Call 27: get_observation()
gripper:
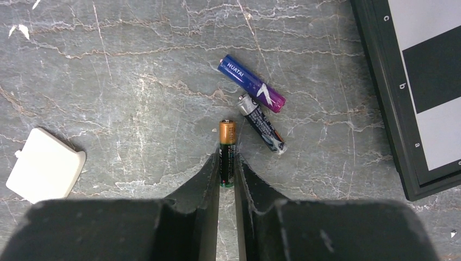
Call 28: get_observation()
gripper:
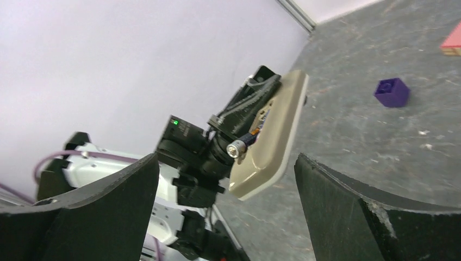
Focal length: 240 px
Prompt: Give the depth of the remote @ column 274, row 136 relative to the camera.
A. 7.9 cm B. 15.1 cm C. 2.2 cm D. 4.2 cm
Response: B

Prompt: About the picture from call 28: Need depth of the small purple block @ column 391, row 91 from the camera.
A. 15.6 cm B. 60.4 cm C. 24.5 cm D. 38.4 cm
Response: D

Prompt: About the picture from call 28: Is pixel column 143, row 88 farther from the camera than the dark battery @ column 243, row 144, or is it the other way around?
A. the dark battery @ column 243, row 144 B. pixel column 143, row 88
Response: B

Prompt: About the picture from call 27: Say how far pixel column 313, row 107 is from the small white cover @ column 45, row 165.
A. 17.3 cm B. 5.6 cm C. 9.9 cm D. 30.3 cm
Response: A

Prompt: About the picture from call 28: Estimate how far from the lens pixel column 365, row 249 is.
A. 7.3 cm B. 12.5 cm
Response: A

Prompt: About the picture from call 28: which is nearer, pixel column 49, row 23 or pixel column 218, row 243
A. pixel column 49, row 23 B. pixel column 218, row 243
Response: B

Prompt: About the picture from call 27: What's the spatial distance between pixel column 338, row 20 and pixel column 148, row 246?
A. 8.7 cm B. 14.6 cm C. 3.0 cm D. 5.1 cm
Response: B

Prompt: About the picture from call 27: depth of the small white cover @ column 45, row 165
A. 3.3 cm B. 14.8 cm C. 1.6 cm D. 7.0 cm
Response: B

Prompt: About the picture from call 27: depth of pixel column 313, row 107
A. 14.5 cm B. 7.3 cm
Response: A

